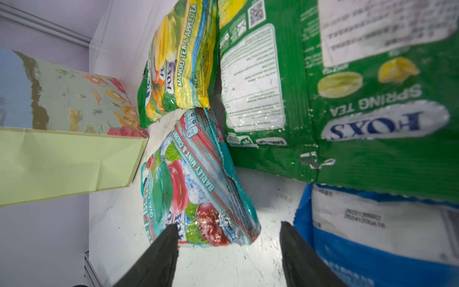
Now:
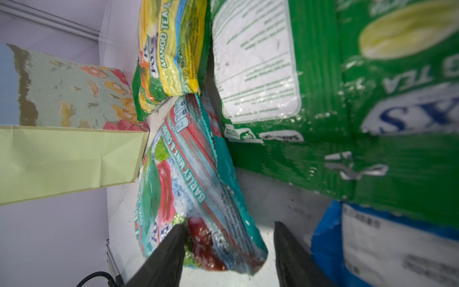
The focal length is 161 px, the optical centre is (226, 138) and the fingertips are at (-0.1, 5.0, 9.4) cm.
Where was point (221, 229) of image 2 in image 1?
[227, 210]
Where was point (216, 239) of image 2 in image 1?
[222, 218]
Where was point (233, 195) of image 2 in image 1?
[236, 184]
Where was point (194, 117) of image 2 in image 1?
[203, 126]
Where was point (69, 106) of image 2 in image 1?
[77, 112]
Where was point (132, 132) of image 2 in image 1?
[133, 138]
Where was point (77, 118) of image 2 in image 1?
[84, 123]
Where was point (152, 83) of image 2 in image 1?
[166, 97]
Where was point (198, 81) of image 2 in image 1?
[208, 99]
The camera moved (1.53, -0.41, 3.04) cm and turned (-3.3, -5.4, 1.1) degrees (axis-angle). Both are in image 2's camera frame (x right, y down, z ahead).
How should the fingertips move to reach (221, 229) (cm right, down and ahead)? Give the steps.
In image 1: (227, 210)
Lens distortion: small
Without the rotation = (227, 210) rotated by (3.3, 5.4, -1.1) degrees = (243, 199)
Shift in y = 199 - 229 = -30 px
Pixels from centre = 199 - 138 = 61 px
Depth = (focal length × move down - pixels from centre × move ahead) / shift = (161 × (-0.41) - 61 × 3.04) / (-30) = (-66.01 - 185.44) / (-30) = -251.45 / (-30) = 8.4 cm
Right of the camera ≈ -0.3 cm
Down from the camera ≈ 4.4 cm
From the fingertips = (right, down, depth) - fingertips = (-0.3, 4.4, 8.4) - (-0.1, 5.0, 9.4) = (-0.2, -0.6, -1.0) cm
If I closed now, would that point be between the fingertips? maybe
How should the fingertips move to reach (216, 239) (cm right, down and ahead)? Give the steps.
In image 1: (222, 218)
Lens distortion: small
Without the rotation = (222, 218) rotated by (3.3, 5.4, -1.1) degrees = (239, 207)
Shift in y = 207 - 239 = -32 px
Pixels from centre = 207 - 138 = 69 px
Depth = (focal length × move down - pixels from centre × move ahead) / shift = (161 × (-0.41) - 69 × 3.04) / (-32) = (-66.01 - 209.76) / (-32) = -275.77 / (-32) = 8.6 cm
Right of the camera ≈ -0.6 cm
Down from the camera ≈ 5.0 cm
From the fingertips = (right, down, depth) - fingertips = (-0.6, 5.0, 8.6) - (-0.1, 5.0, 9.4) = (-0.5, 0.0, -0.8) cm
If I closed now, would that point be between the fingertips? yes
